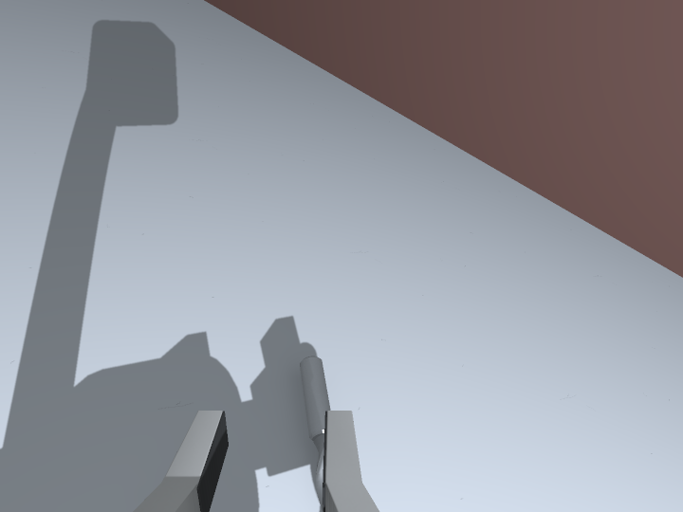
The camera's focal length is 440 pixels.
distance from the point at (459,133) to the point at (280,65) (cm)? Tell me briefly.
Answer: Close to 26.2 centimetres.
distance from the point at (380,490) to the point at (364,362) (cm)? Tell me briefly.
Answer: Close to 6.6 centimetres.
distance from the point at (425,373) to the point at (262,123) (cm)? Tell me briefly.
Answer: Close to 26.9 centimetres.
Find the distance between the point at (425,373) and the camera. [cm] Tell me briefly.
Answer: 25.1 centimetres or so.
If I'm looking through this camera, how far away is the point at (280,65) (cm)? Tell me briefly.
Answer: 51.6 centimetres, roughly.
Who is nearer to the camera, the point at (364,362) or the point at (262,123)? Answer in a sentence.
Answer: That would be the point at (364,362).
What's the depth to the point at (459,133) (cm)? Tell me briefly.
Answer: Maybe 61.8 centimetres.
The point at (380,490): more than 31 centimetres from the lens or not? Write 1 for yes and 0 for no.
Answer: 0
